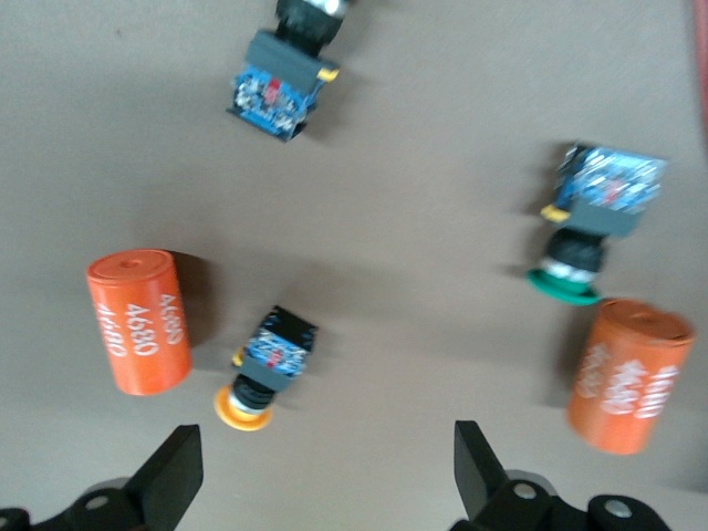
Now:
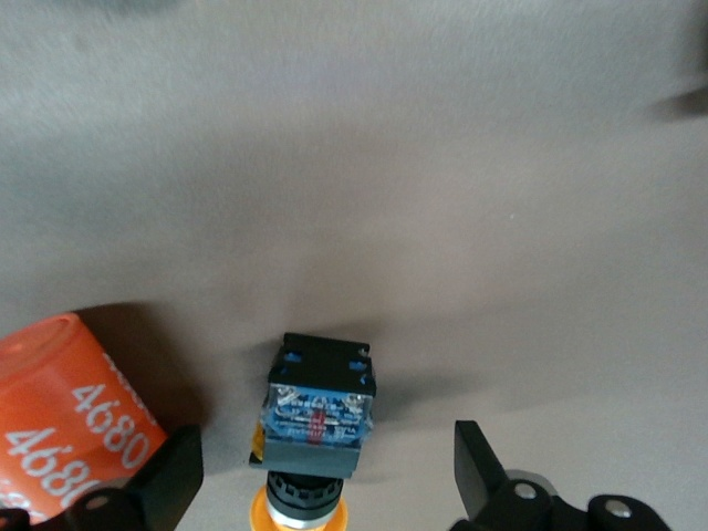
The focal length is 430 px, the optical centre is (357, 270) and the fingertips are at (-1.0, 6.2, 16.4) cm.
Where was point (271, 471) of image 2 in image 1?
[240, 374]
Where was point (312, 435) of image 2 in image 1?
[270, 362]
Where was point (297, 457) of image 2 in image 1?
[257, 371]
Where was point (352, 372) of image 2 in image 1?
[303, 338]
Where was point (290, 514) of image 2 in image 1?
[241, 401]
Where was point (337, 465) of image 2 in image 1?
[277, 383]
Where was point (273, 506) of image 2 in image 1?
[234, 393]
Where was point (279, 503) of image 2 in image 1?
[237, 393]
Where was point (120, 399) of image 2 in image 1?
[178, 307]
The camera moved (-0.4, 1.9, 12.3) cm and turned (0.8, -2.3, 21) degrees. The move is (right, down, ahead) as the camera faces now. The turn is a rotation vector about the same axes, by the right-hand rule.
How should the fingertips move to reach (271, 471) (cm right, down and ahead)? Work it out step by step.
Same point in image 1: (240, 374)
Lens distortion: small
Corrected for the turn = (240, 374) rotated by (-0.8, 2.3, -21) degrees = (303, 411)
Parallax in y = 411 - 471 = -60 px
Pixels from centre = 411 - 270 = 141 px
Depth = (focal length * move down - pixels from centre * move ahead) / parallax = (430 * 1.9 - 141 * 12.3) / (-60) = (817 - 1734.3) / (-60) = -917.3 / (-60) = 15.3 cm
Right of the camera = (x - centre x) * depth / focal length = (271 - 357) * 15.3 / 430 = -3.1 cm
Down from the camera = (y - centre y) * depth / focal length = (471 - 270) * 15.3 / 430 = 7.2 cm
Offset = (right, down, depth) - fingertips = (-3.1, 7.2, 15.3) - (-1.0, 6.2, 16.4) = (-2.1, 1.0, -1.1) cm
Would the fingertips close on that exact spot? maybe
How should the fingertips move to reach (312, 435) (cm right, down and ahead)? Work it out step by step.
Same point in image 1: (270, 362)
Lens distortion: small
Corrected for the turn = (270, 362) rotated by (-0.8, 2.3, -21) degrees = (327, 390)
Parallax in y = 390 - 435 = -45 px
Pixels from centre = 390 - 270 = 120 px
Depth = (focal length * move down - pixels from centre * move ahead) / parallax = (430 * 1.9 - 120 * 12.3) / (-45) = (817 - 1476) / (-45) = -659 / (-45) = 14.6 cm
Right of the camera = (x - centre x) * depth / focal length = (312 - 357) * 14.6 / 430 = -1.5 cm
Down from the camera = (y - centre y) * depth / focal length = (435 - 270) * 14.6 / 430 = 5.6 cm
Offset = (right, down, depth) - fingertips = (-1.5, 5.6, 14.6) - (-1.0, 6.2, 16.4) = (-0.5, -0.6, -1.8) cm
Would the fingertips close on that exact spot? yes
